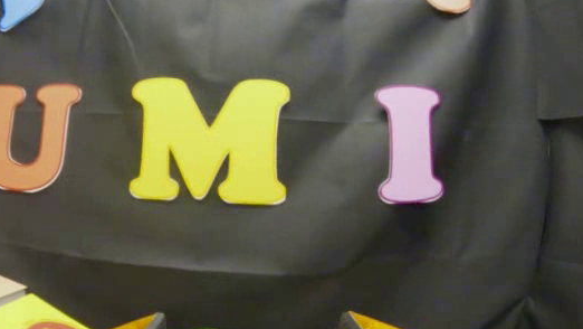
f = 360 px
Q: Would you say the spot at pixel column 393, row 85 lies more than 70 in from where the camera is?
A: No.
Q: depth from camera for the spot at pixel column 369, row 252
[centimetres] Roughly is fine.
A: About 79 cm.
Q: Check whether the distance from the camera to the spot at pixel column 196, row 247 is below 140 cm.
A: Yes.
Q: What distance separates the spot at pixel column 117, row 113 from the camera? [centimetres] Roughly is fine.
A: About 74 cm.
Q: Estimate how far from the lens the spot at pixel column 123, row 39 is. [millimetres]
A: About 738 mm.
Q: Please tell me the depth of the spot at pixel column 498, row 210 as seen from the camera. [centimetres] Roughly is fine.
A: About 82 cm.
